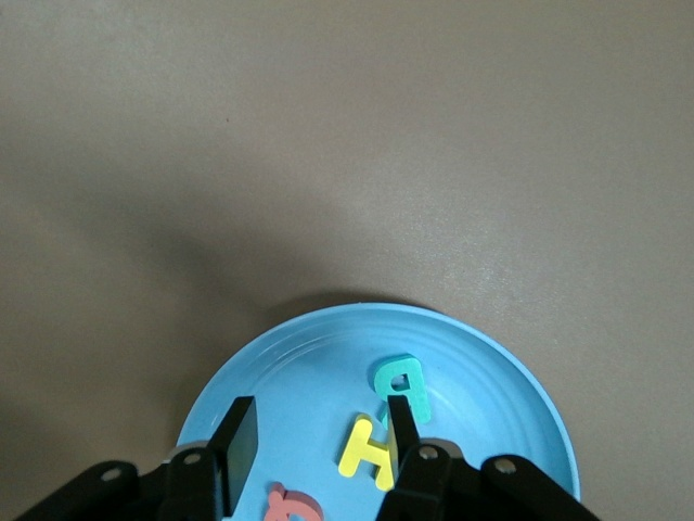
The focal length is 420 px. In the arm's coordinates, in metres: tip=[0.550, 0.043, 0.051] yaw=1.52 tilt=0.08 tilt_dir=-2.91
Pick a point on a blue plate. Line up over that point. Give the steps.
Blue plate: pixel (307, 371)
Where the gripper would land: (329, 375)
Gap right in the image ≈ -0.011 m
Gap up in the image ≈ 0.002 m
Image right, in the arm's axes = (cos(yaw), sin(yaw)) = (cos(1.52), sin(1.52)) = (0.051, 0.999)
Image up, in the arm's axes = (-sin(yaw), cos(yaw)) = (-0.999, 0.051)
Move = gap right · image right + gap up · image up = -0.011 · (0.051, 0.999) + 0.002 · (-0.999, 0.051) = (-0.003, -0.011) m
Target = tip + move = (0.550, 0.043) + (-0.003, -0.011) = (0.547, 0.032) m
Length of the move = √((-0.003)² + (-0.011)²) = 0.011 m
Lined up before moving (within 0.02 m)? 0.011 < 0.02, so yes
